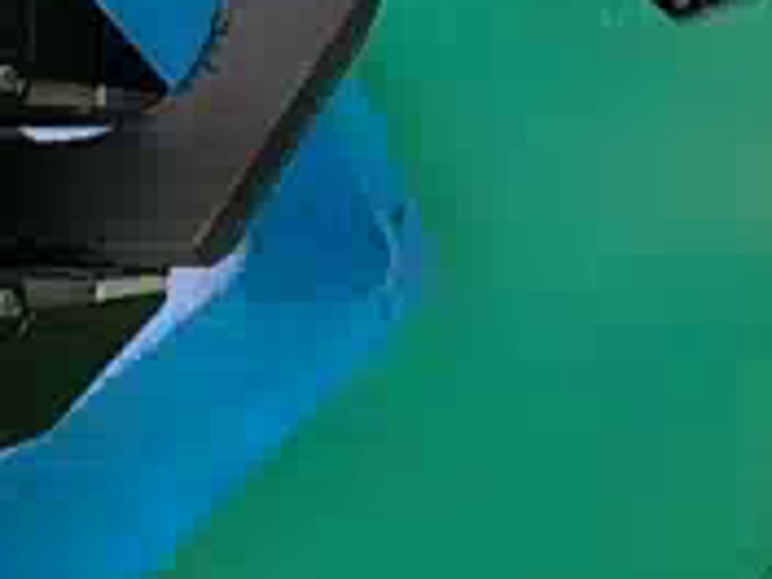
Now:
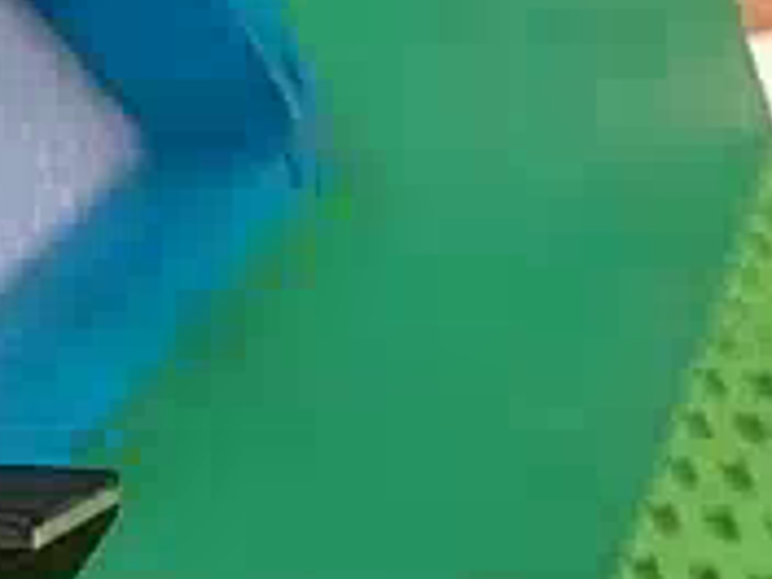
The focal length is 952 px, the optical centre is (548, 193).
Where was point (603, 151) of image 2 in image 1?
[730, 272]
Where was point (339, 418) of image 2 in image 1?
[421, 543]
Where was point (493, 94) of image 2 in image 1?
[617, 212]
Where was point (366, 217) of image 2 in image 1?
[471, 337]
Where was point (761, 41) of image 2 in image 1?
out of view
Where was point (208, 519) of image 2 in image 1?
out of view
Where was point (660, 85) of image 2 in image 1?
out of view
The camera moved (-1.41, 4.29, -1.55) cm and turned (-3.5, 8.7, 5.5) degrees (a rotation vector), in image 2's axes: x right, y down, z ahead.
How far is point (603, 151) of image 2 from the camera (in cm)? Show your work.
Same point in image 1: (730, 272)
Lens distortion: small
Without the rotation = (730, 272) rotated by (3.5, -8.7, -5.5) degrees = (587, 202)
Disparity in y = 202 - 151 = 51 px
Pixels from centre = 202 - 193 = 9 px
Depth = (focal length · move down - pixels from centre · move ahead) / disparity = (952 · 4.29 - 9 · (-1.55)) / 51 = (4084.08 - (-13.95)) / 51 = 4098.03 / 51 = 80.4 cm
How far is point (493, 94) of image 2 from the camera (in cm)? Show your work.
Same point in image 1: (617, 212)
Lens distortion: small
Without the rotation = (617, 212) rotated by (3.5, -8.7, -5.5) degrees = (471, 154)
Disparity in y = 154 - 94 = 60 px
Pixels from centre = 154 - 193 = -39 px
Depth = (focal length · move down - pixels from centre · move ahead) / disparity = (952 · 4.29 - (-39) · (-1.55)) / 60 = (4084.08 - 60.45) / 60 = 4023.63 / 60 = 67.1 cm
